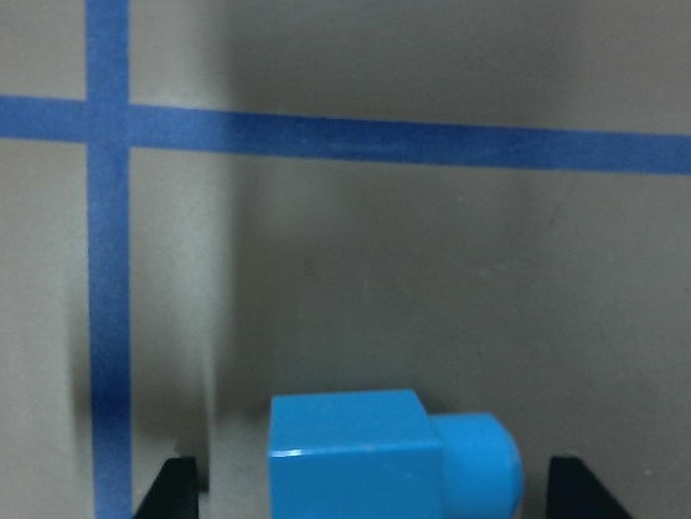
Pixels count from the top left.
In this picture, how far from the camera is point column 266, row 78? Tell me briefly.
=> Maybe 13.7 cm.
If you stretched a string from point column 562, row 483 straight to point column 252, row 184, how long would it be? Tell me briefly.
=> That's roughly 10.3 cm.
How far from the camera would you say point column 210, row 6 is? Tell me briefly.
=> 13.3 cm or so.
Tell me how far into the scene point column 22, row 301 sits, measured from the camera. Tell me briefly.
=> Approximately 13.9 cm.
Where along the depth axis is point column 562, row 483, counting from the camera? Tell me briefly.
=> Roughly 13.7 cm from the viewpoint.
I'd like the distance from the camera to point column 153, row 83. Tell me briefly.
=> 13.4 cm.
